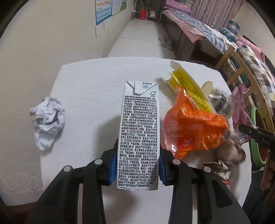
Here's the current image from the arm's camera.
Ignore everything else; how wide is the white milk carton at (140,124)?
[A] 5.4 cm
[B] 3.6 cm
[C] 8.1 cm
[B]
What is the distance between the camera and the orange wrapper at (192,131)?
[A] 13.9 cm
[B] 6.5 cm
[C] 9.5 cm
[A]
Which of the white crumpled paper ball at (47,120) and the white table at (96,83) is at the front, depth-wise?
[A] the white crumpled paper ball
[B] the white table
[A]
